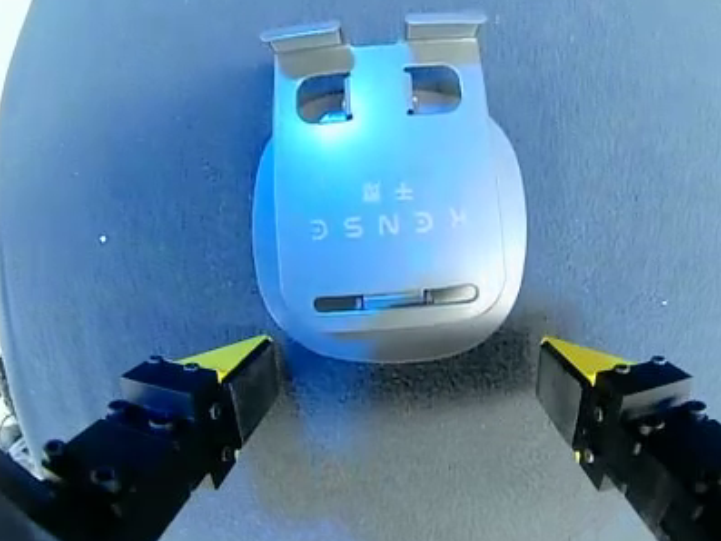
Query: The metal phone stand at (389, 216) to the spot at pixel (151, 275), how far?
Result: 8.7cm
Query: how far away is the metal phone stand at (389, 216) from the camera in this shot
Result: 9.4cm
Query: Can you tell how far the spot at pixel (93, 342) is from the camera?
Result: 12.8cm
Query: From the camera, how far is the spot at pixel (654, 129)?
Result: 10.0cm
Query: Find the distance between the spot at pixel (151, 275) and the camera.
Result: 12.2cm
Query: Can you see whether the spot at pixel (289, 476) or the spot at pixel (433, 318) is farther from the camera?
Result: The spot at pixel (289, 476)
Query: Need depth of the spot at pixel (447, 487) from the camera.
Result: 11.8cm
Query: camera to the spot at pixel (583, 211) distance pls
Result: 10.6cm
